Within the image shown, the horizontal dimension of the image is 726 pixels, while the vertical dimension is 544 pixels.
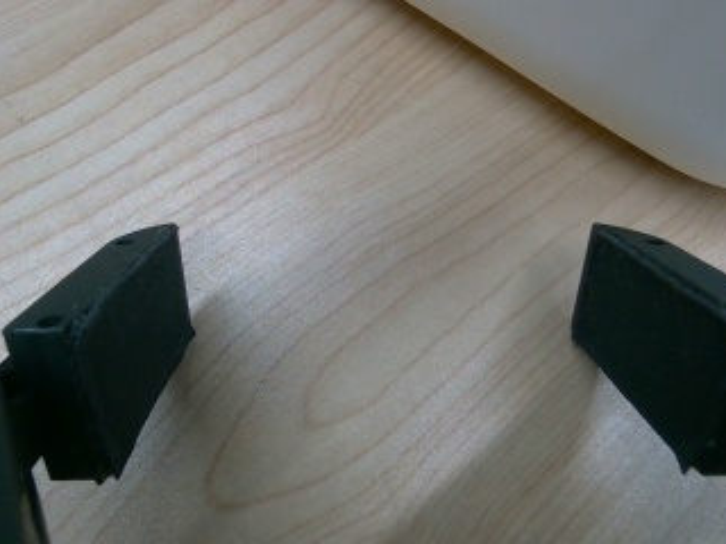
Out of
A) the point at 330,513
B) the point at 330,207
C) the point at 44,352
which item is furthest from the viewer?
the point at 330,207

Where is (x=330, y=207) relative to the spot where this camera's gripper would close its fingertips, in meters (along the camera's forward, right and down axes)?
(0.012, -0.010, -0.011)

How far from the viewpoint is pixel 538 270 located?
4.63 inches

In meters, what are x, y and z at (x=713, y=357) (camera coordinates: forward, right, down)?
(0.069, 0.049, 0.012)

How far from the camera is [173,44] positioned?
136 millimetres

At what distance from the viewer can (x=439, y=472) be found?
0.10m

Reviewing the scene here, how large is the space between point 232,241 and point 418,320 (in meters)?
0.05

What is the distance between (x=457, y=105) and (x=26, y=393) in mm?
117

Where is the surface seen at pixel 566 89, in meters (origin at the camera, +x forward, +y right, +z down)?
(0.125, 0.051, -0.046)

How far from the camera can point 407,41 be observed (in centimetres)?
14.1

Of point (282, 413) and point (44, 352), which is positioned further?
point (282, 413)

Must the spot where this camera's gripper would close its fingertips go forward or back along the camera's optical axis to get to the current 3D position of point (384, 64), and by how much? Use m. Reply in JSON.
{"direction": "forward", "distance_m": 0.029}

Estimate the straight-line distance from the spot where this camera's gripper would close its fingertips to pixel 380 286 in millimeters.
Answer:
10

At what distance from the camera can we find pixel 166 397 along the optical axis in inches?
4.00

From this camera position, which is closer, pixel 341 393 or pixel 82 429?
pixel 82 429

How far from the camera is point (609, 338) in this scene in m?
0.09

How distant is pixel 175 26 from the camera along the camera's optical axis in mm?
138

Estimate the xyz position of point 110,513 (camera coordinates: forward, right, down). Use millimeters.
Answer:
(93, -49, 47)

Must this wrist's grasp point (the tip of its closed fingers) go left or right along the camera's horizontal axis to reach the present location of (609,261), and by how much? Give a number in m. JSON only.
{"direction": "right", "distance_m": 0.042}

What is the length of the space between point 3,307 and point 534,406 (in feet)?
0.39

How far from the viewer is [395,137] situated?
12.9 centimetres

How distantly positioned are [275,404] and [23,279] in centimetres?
6.4

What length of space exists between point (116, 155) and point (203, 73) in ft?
0.11

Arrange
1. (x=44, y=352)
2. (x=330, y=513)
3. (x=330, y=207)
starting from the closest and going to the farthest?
(x=44, y=352), (x=330, y=513), (x=330, y=207)

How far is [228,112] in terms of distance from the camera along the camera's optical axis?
12.8cm
